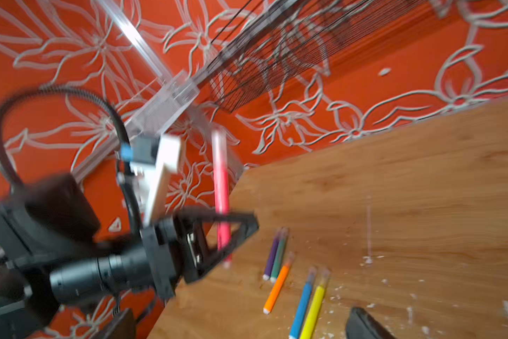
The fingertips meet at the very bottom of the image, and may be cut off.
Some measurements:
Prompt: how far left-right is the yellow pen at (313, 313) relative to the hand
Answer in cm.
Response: right 13.0

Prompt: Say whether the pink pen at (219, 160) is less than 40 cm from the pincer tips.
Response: Yep.

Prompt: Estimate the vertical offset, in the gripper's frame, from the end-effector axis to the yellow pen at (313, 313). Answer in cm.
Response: down 28.6

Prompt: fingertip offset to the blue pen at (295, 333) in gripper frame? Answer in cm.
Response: right 9.8, down 31.6 and forward 19.7

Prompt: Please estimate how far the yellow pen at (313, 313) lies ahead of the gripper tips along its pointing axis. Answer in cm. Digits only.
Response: 21.2

